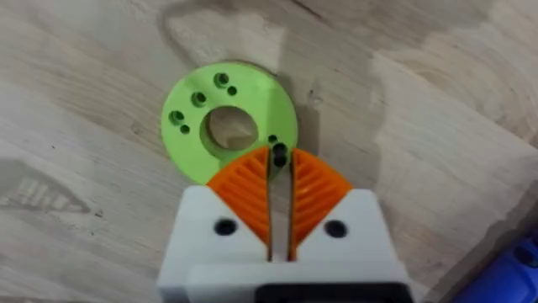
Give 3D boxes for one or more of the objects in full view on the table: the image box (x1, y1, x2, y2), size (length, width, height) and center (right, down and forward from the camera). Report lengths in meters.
- green ring: [161, 62, 298, 183], [0.086, 0.067, 0.021], [-0.028, -0.023, 0.203] m

